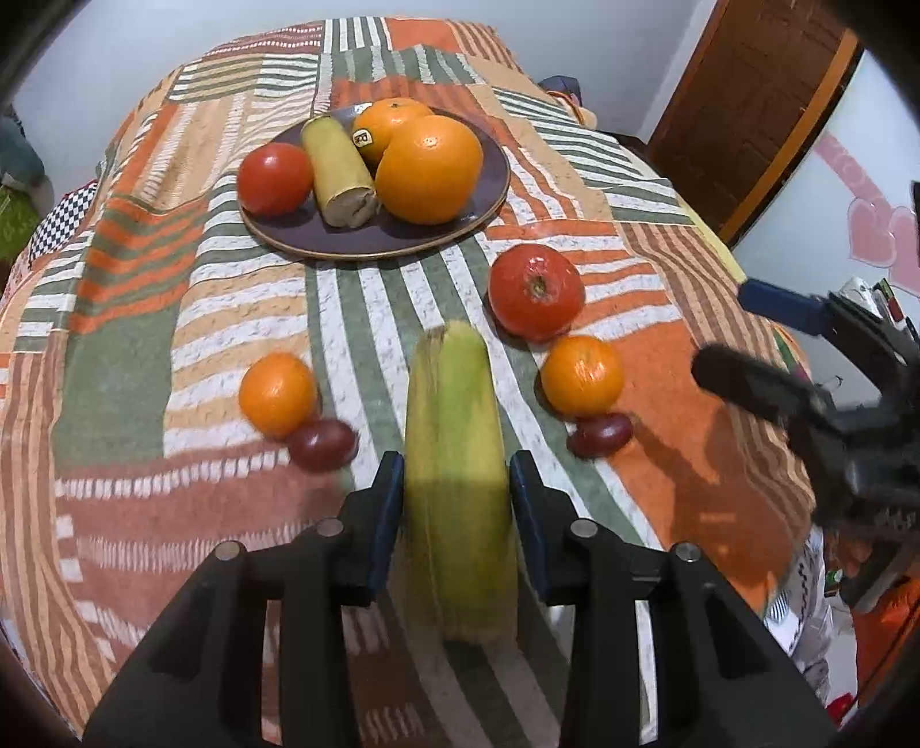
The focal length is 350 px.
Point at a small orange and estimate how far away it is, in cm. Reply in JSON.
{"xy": [279, 385], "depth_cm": 12.0}
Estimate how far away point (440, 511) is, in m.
0.095
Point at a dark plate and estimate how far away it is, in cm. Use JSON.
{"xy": [302, 232], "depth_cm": 18.4}
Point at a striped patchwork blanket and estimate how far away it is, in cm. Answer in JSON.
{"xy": [177, 279], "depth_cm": 16.4}
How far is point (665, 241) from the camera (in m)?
0.255
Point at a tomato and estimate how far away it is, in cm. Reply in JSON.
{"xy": [535, 286], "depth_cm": 14.7}
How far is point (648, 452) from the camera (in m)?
0.145
